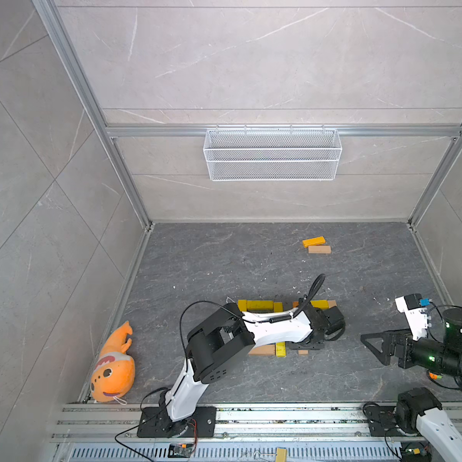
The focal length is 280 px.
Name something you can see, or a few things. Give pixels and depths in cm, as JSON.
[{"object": "yellow block held", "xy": [251, 305], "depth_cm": 96.2}, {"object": "tan wooden block", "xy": [314, 249], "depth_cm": 112.2}, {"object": "orange plush toy", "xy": [113, 374], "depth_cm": 74.0}, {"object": "aluminium frame post", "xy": [70, 49], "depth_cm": 75.4}, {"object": "amber yellow block", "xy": [320, 240], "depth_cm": 116.2}, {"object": "white wire mesh basket", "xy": [310, 158], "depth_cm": 89.8}]
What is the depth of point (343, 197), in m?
1.176
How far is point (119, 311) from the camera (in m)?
1.009
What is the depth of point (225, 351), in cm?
49.0
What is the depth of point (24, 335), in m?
0.660
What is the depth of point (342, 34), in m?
0.739
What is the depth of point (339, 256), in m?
1.116
